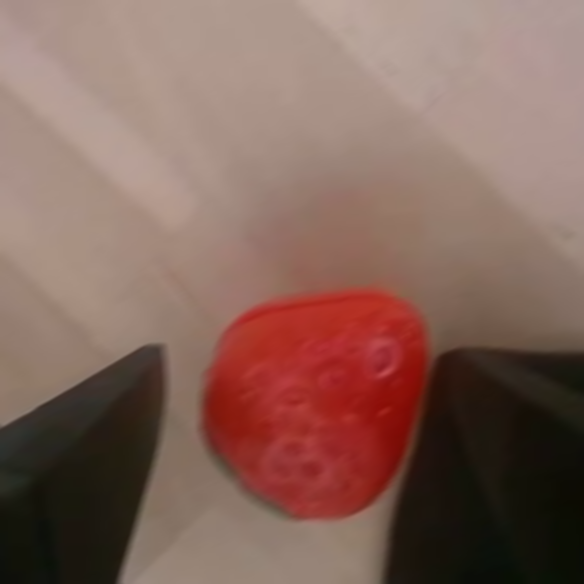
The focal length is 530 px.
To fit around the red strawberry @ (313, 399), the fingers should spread 43 mm.
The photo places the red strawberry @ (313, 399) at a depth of 95 mm.
